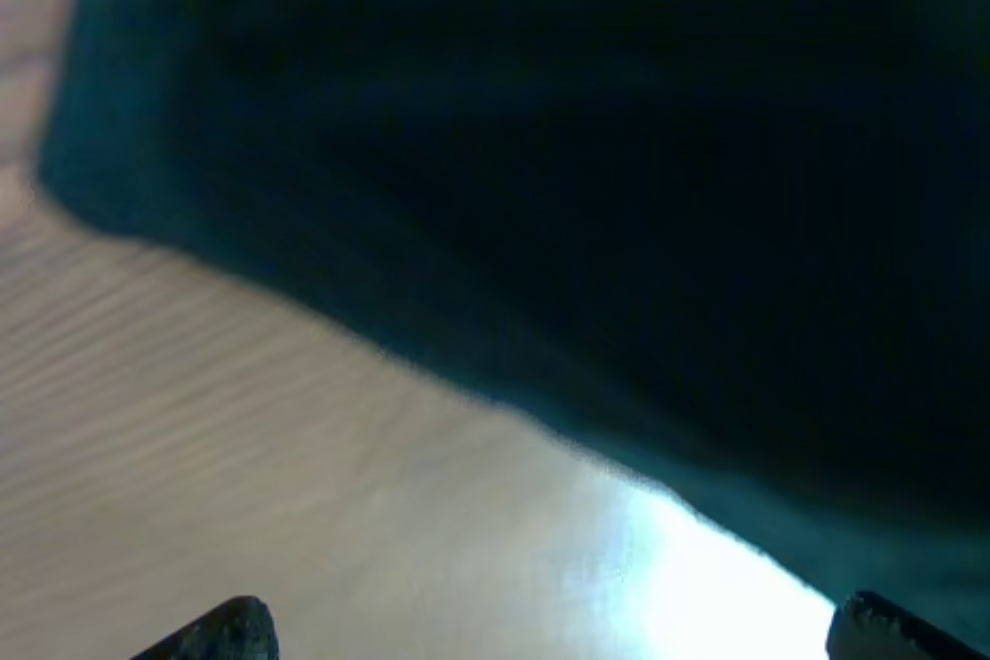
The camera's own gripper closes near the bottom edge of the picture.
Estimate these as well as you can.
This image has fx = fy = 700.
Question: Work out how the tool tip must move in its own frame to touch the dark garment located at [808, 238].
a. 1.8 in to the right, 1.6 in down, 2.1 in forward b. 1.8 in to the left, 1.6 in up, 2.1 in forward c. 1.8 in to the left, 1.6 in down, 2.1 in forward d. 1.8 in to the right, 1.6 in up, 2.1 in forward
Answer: d

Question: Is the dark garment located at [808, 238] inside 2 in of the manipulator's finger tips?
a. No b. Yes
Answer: a

